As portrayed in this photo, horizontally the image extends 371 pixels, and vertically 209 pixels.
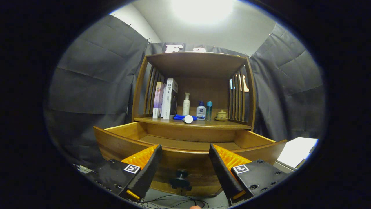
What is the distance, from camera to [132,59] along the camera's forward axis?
92.0cm

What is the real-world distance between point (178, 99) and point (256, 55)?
6.050ft

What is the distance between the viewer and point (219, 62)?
0.46m

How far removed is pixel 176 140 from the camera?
46.9 centimetres

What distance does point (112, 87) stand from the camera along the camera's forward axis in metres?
0.71

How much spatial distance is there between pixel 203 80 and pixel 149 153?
2.382 ft

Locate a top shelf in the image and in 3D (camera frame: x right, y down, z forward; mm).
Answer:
(196, 62), at (54, -302, 487)

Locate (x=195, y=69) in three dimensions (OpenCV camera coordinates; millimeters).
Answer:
(50, -296, 573)

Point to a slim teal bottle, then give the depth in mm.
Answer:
[209,110], 612 mm

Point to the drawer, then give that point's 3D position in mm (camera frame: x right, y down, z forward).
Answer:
[185, 145], at (-10, 193, 404)

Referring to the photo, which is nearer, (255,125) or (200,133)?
(200,133)

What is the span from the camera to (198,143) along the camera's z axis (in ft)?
1.44

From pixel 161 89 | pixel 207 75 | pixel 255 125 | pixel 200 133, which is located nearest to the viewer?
pixel 200 133

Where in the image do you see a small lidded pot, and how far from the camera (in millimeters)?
(221, 115), 594 millimeters

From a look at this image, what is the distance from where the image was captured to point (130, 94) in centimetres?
88.0

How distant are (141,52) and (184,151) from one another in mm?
1553

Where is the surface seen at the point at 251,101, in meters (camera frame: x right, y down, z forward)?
(0.289, -0.035, 0.360)

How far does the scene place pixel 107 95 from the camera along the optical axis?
2.116 ft

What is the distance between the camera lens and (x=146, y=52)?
1.11 m

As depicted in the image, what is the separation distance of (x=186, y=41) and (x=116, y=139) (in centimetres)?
303.3

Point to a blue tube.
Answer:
(184, 117)

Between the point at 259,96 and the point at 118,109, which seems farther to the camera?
the point at 259,96

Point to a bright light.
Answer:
(203, 10)
